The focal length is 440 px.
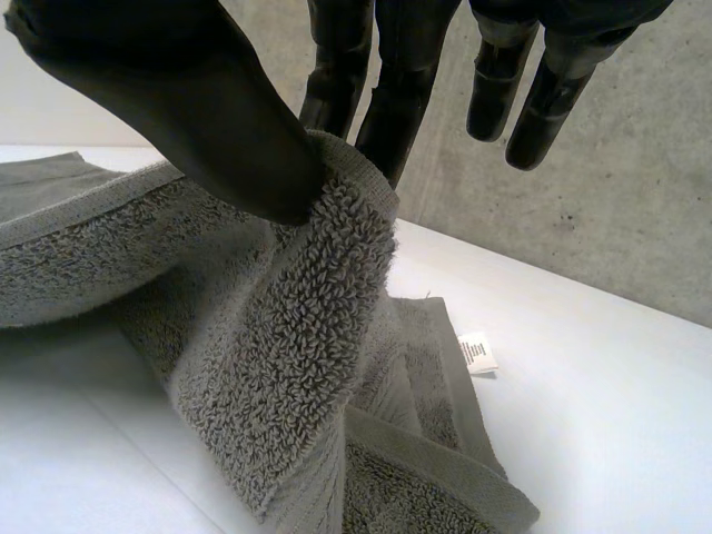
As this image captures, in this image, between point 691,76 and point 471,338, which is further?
point 691,76

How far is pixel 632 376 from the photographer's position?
36.1cm

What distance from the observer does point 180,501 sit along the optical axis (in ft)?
0.56

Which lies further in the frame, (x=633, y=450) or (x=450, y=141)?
(x=450, y=141)

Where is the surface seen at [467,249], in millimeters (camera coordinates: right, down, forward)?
(164, -19, 625)

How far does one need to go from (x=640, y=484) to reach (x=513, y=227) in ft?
1.38

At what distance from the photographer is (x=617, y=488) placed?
237mm

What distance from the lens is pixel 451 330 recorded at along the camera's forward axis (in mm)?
335

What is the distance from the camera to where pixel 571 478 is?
23.7cm

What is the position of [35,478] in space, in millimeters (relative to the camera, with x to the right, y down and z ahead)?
(-125, 85, 171)

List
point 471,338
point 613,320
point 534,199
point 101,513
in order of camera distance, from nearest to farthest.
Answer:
point 101,513 < point 471,338 < point 613,320 < point 534,199

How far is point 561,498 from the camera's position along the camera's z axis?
222 millimetres

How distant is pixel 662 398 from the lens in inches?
13.31

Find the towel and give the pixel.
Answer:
(278,333)

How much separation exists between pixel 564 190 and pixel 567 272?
4.27 inches

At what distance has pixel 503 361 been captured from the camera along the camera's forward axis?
1.127 ft

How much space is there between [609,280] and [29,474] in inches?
23.86

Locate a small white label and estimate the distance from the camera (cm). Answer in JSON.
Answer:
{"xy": [477, 352], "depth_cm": 32.1}

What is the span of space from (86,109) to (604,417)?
89.2 cm
